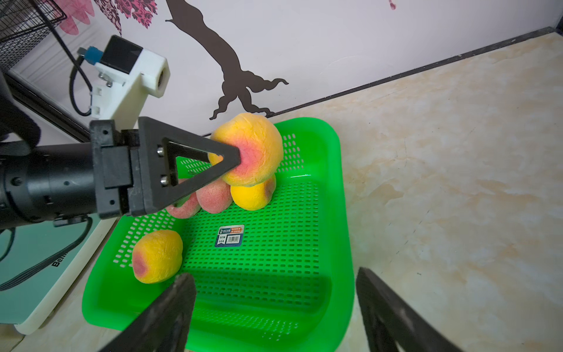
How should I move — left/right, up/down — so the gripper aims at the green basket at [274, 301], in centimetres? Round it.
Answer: Left by 0 cm, then down by 18 cm
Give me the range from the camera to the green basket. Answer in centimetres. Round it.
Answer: Around 27 cm
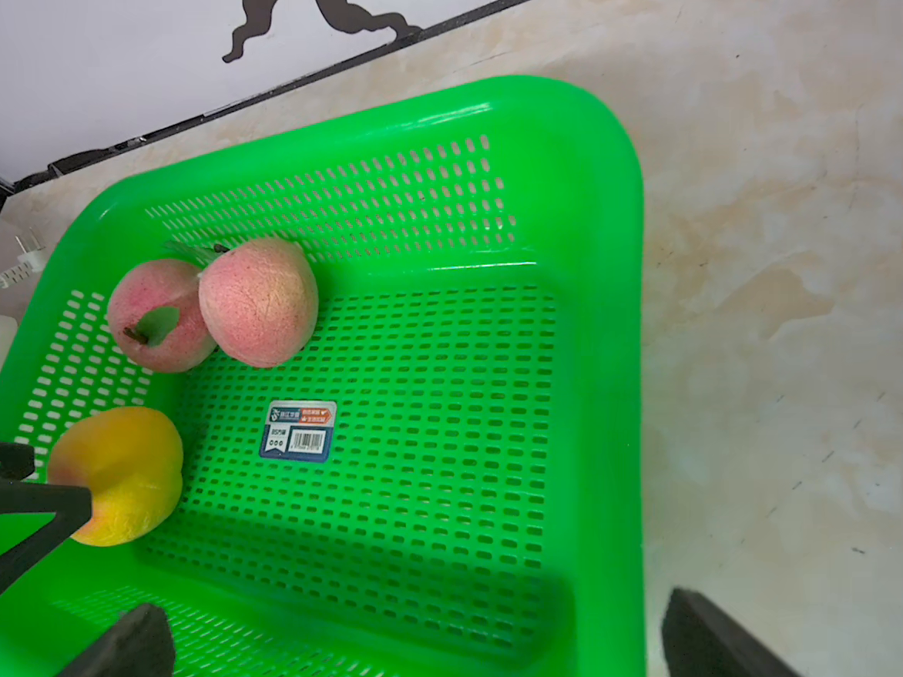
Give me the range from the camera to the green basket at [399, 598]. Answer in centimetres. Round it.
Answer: Around 26 cm
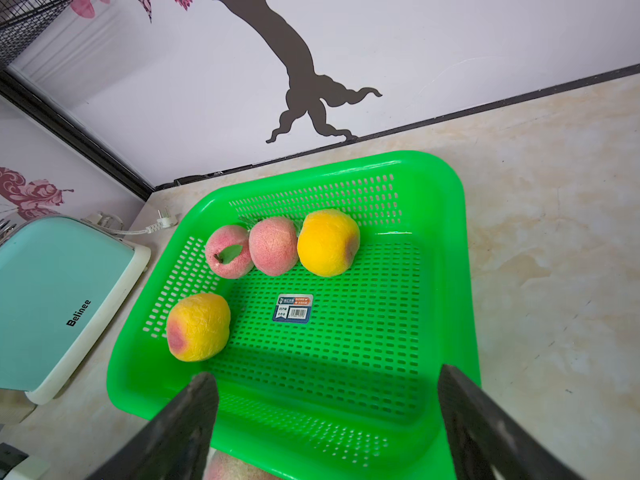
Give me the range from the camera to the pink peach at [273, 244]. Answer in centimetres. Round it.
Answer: Around 34 cm
